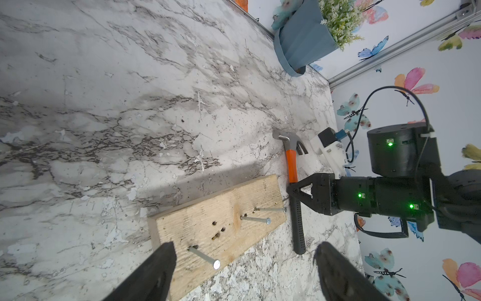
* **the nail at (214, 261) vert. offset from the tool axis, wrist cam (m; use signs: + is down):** 0.059
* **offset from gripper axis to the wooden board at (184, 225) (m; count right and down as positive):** [-0.064, 0.062]
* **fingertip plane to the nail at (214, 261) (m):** 0.031
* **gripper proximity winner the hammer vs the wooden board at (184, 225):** wooden board
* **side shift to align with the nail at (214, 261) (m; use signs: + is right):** -0.025
